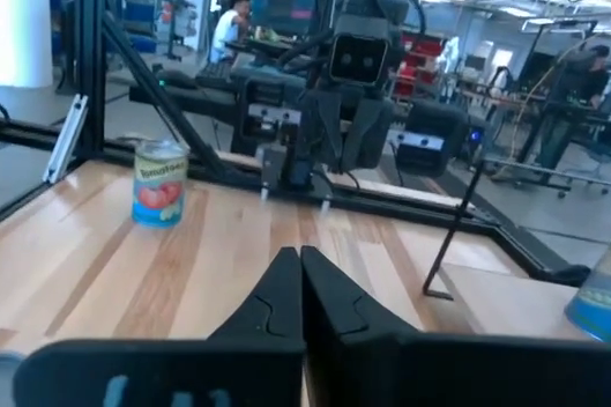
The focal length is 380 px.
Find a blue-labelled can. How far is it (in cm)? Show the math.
Pixel: (161, 157)
Endpoints: (157, 225), (162, 141)
Size in the image = √((162 − 157)² + (225 − 141)²) = 84 px
True size ≈ 10.9 cm
Distance = focal length × true size ÷ size in the image = 380 × 10.9 ÷ 84 = 49.3 cm
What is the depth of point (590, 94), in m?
3.537
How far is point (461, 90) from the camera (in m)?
4.148
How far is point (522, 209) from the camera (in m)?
3.306
